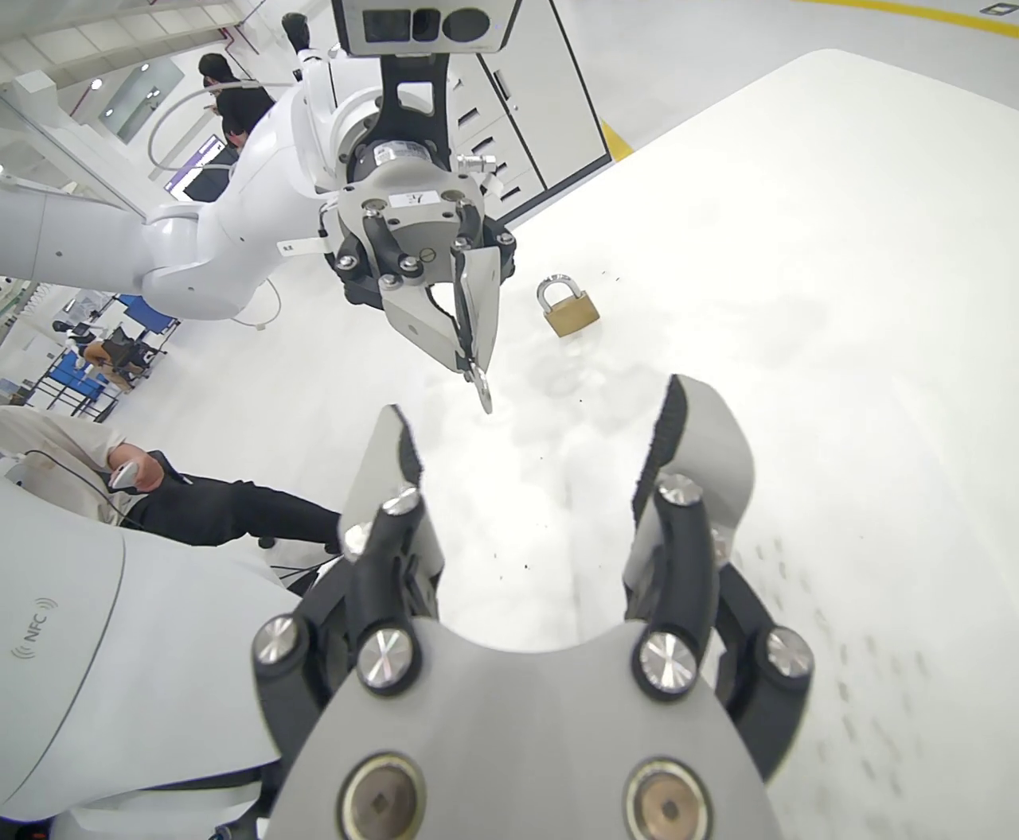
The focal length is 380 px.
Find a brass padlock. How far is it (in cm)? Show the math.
Position in the image: (571, 313)
Endpoints: (545, 314), (584, 291)
Apparent size = sqrt((584 - 545)^2 + (314 - 291)^2) = 45 px
True size: about 4.1 cm
Depth = focal length * true size / apparent size = 380 * 4.1 / 45 = 34.6 cm
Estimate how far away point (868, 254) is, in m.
0.260
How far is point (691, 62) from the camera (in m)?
2.166
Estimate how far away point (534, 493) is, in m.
0.294
